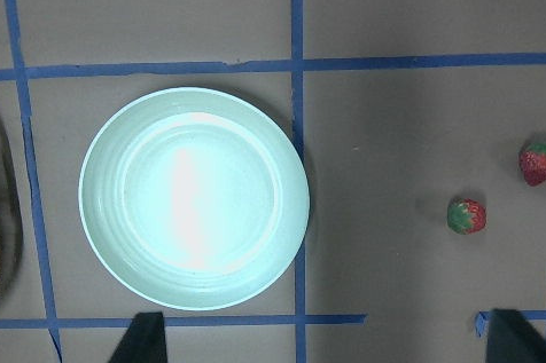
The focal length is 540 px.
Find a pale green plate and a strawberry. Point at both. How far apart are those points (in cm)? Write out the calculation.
Pale green plate: at (194, 186), depth ≈ 47.0 cm
Strawberry: at (538, 157), depth ≈ 44.3 cm
Gap across the image ≈ 29.0 cm
Depth gap = 47.0 − 44.3 = 2.7 cm
Straight-line distance = √(gap across the image² + depth gap²) = √(29.0² + 2.7²) = 29.1 cm
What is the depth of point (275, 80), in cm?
45.5
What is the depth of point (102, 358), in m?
0.521
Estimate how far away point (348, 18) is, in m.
0.442
